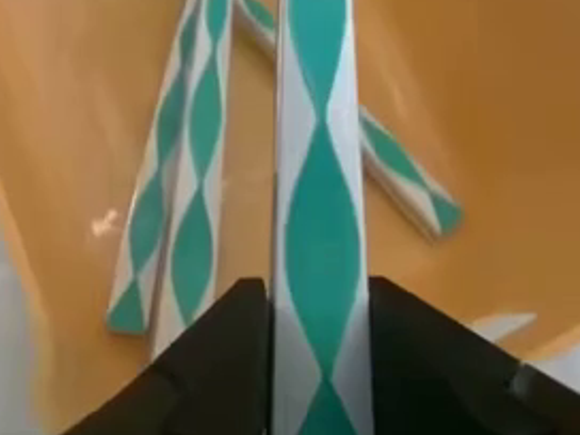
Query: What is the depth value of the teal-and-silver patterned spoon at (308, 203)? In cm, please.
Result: 9.4 cm
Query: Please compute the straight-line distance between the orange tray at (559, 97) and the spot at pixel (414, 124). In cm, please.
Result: 4.2 cm
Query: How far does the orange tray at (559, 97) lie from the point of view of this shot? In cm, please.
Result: 18.1 cm
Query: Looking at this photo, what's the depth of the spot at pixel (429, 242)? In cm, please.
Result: 19.5 cm
